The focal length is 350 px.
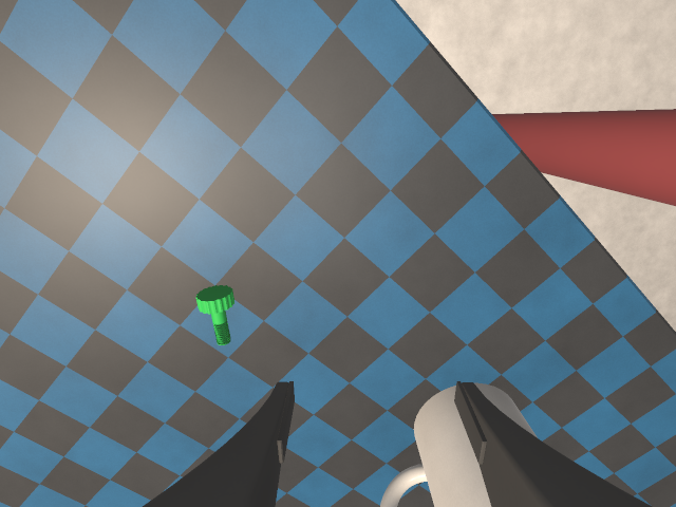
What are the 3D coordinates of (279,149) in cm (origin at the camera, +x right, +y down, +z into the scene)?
(-2.9, -5.2, 17.4)

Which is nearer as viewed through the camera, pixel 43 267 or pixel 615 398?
pixel 43 267

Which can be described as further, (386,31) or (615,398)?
(615,398)

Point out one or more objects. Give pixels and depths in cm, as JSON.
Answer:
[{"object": "bolt", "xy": [217, 305], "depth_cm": 18.4}, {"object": "mug", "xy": [449, 452], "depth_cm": 19.7}]

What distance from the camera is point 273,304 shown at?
0.205m

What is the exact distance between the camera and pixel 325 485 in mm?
261

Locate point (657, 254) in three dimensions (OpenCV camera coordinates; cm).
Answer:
(101.4, 0.2, 111.4)

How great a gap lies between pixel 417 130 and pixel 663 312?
1.500m

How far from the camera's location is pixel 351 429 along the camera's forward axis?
24.2 centimetres

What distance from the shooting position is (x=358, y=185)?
0.182 metres

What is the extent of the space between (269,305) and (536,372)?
17.7cm

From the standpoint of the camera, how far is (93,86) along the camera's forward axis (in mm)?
161

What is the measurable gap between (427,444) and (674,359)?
0.566 feet

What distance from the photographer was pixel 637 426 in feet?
0.820

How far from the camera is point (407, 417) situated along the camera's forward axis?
24.0cm

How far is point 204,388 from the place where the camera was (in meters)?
0.225

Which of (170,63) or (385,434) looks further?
(385,434)

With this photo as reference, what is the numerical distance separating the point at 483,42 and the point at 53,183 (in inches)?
39.58
